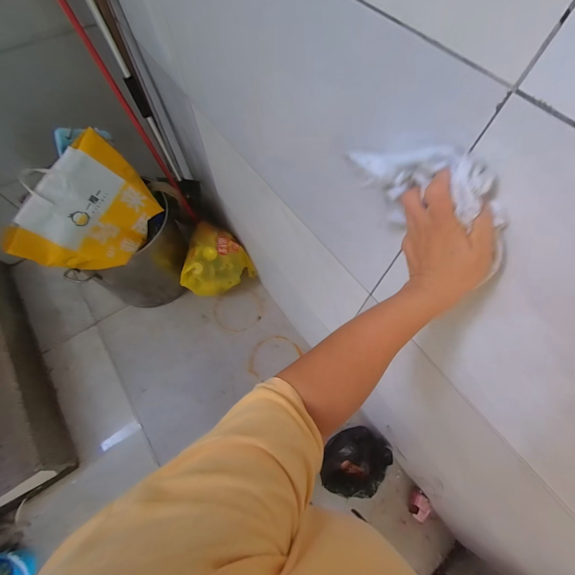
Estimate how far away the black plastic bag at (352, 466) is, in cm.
109.4
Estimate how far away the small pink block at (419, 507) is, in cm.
106.7
